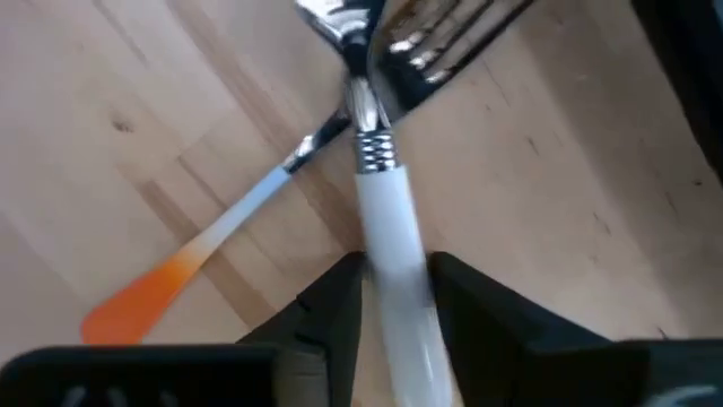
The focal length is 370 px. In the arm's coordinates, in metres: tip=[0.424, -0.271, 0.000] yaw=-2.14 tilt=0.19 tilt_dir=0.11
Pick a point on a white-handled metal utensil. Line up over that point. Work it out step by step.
White-handled metal utensil: at (384, 243)
Where the gripper would land: (403, 267)
Offset right in the picture: about -0.006 m
Offset up in the picture: about 0.009 m
Picture right, in the arm's axes = (cos(yaw), sin(yaw)) = (cos(-2.14), sin(-2.14)) = (-0.539, -0.842)
Picture up, in the arm's axes = (-sin(yaw), cos(yaw)) = (0.842, -0.539)
Move = offset right * picture right + offset up * picture up = -0.006 * (-0.539, -0.842) + 0.009 * (0.842, -0.539) = (0.011, 0.000) m
Target = tip + move = (0.424, -0.271) + (0.011, 0.000) = (0.435, -0.271) m
Distance to move = sqrt(0.011^2 + 0.000^2) = 0.011 m
Lined up before the move (within 0.02 m)? 0.011 < 0.02, so yes
